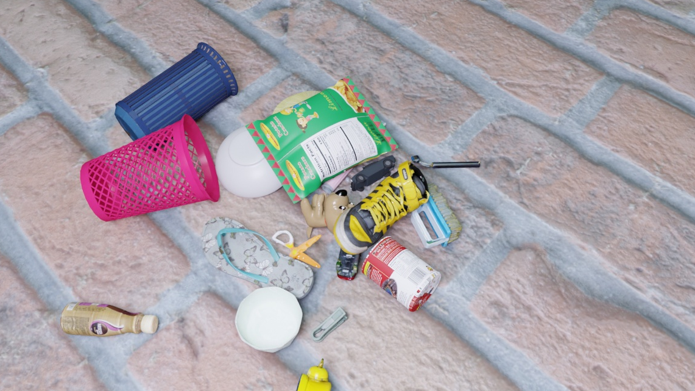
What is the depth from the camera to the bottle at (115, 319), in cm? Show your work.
Edges: (60, 317), (158, 324)
Actual size across the view: about 17.8 cm
Size in pixels = sqrt((158 - 60)^2 + (324 - 317)^2) = 98 px
Focal length: about 560 px
Distance from the camera = focal length * actual size / size in pixels = 560 * 17.8 / 98 = 101.7 cm
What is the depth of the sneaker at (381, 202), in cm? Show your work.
Edges: (337, 243), (423, 174)
Actual size across the view: about 20.1 cm
Size in pixels = sqrt((423 - 337)^2 + (243 - 174)^2) = 110 px
Distance from the camera = focal length * actual size / size in pixels = 560 * 20.1 / 110 = 102.3 cm
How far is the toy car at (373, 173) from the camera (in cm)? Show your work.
Edges: (351, 185), (396, 160)
Actual size across the view: about 10.8 cm
Size in pixels = sqrt((396 - 351)^2 + (185 - 160)^2) = 51 px
Distance from the camera = focal length * actual size / size in pixels = 560 * 10.8 / 51 = 118.6 cm
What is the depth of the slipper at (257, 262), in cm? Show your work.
Edges: (203, 231), (311, 289)
Actual size across the view: about 23.2 cm
Size in pixels = sqrt((311 - 203)^2 + (289 - 231)^2) = 123 px
Distance from the camera = focal length * actual size / size in pixels = 560 * 23.2 / 123 = 105.6 cm
